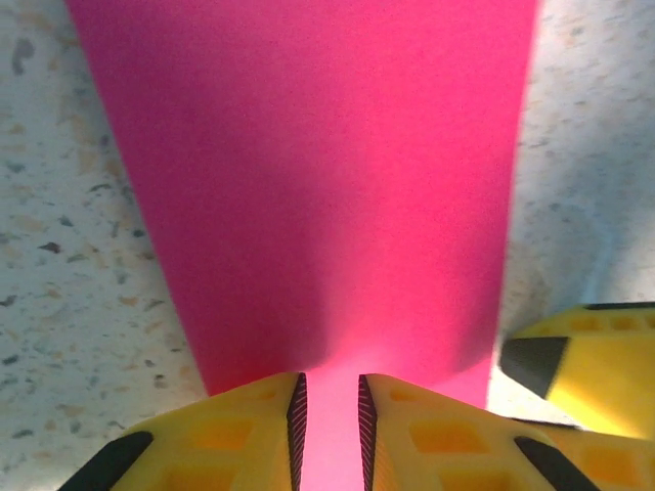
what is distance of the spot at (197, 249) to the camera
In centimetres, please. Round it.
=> 8 centimetres
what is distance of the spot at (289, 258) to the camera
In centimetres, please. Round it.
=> 9 centimetres
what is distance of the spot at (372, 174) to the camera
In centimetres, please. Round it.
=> 9 centimetres
